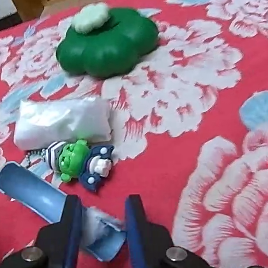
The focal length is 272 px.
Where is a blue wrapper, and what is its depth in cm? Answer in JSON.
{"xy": [52, 203], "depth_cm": 13.4}
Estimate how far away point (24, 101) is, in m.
0.198
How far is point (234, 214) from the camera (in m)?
0.127
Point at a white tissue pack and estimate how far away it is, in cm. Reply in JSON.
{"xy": [63, 121], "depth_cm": 17.5}
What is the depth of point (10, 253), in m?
0.153
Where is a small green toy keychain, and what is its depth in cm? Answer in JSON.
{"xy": [83, 161], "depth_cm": 16.4}
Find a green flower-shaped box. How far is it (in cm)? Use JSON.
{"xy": [107, 46], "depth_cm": 21.7}
